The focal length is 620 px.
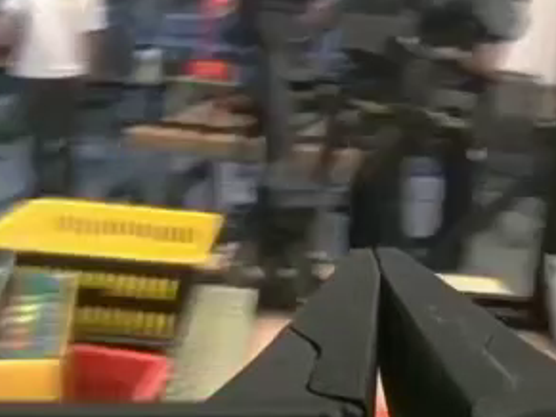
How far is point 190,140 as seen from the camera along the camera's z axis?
6.775ft

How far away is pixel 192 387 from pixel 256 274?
0.45 metres

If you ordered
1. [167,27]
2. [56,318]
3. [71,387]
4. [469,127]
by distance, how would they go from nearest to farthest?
[56,318] → [71,387] → [469,127] → [167,27]

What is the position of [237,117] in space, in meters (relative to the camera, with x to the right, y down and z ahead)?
(-0.144, -0.338, 2.289)

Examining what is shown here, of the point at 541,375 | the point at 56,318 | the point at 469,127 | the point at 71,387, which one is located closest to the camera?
the point at 541,375

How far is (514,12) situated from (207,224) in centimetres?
31.9

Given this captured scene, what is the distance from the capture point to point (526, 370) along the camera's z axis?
2.49 inches

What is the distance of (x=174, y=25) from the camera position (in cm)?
407.1

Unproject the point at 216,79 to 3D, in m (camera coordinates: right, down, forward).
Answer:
(-0.247, -0.532, 2.539)

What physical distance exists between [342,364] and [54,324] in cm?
18.0

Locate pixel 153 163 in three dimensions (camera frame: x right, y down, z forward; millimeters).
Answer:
(-419, -157, 2144)

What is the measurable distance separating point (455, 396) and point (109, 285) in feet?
1.22

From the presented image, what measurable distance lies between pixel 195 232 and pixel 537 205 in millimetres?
496

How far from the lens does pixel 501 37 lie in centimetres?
50.9

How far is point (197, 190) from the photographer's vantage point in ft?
9.48

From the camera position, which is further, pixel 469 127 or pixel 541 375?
pixel 469 127

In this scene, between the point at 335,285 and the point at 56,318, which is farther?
the point at 56,318

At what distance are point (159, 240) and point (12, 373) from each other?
0.32 meters

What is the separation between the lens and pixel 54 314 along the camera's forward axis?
0.758ft

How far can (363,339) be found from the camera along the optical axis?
7.2cm

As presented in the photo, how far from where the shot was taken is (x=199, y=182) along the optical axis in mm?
2886

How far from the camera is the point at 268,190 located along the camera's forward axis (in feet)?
2.55

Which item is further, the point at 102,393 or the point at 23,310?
the point at 102,393
